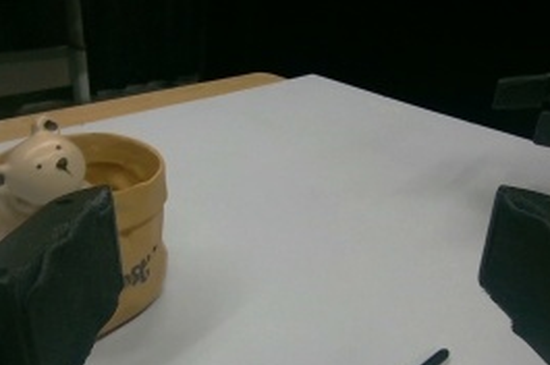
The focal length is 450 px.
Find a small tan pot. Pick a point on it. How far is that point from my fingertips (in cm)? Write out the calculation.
Where the fingertips would meet: at (289, 208), depth ≈ 10.8 cm
Small tan pot: at (125, 162), depth ≈ 23.7 cm
Forward = object depth - fingertip depth = 23.7 - 10.8 = 12.9 cm
Right of the fingertips ≈ -8.1 cm
Down from the fingertips ≈ -3.0 cm
Straight-line distance = sqrt(forward^2 + right^2 + down^2) = sqrt(12.9^2 + (-8.1)^2 + (-3.0)^2) = 15.5 cm
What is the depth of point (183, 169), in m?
0.385
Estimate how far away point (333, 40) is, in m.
1.155
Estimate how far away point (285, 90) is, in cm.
62.5
